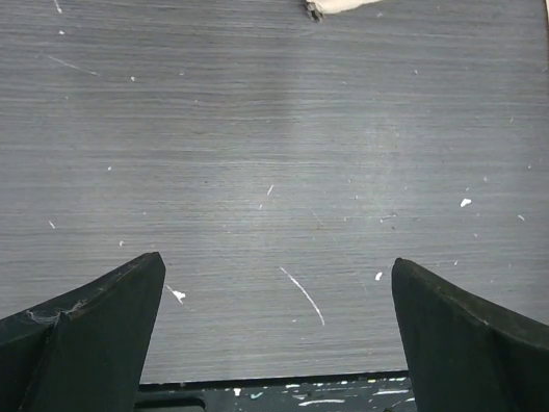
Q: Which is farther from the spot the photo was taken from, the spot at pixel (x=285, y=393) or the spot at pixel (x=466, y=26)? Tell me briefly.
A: Probably the spot at pixel (x=285, y=393).
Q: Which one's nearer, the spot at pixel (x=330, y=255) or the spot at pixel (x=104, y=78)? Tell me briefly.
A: The spot at pixel (x=104, y=78), by the look of it.
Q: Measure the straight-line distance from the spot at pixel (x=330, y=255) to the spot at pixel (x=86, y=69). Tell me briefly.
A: I'd say 25.1 centimetres.
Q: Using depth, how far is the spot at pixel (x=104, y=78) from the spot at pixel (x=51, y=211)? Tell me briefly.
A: Roughly 11.7 centimetres.
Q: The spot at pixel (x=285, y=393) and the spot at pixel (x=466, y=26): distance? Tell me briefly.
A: That's roughly 38.2 centimetres.
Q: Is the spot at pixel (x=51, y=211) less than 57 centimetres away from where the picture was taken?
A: yep
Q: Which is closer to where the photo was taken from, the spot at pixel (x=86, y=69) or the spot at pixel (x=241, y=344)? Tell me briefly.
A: The closer one is the spot at pixel (x=86, y=69).
